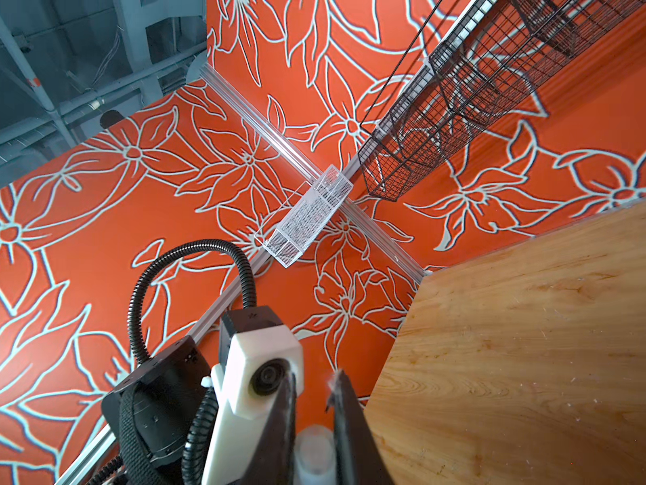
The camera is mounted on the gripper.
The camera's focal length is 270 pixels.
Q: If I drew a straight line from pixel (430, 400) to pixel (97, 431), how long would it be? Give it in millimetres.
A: 631 millimetres
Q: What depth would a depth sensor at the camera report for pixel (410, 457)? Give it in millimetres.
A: 476 millimetres
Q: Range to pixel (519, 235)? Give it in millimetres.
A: 636 millimetres
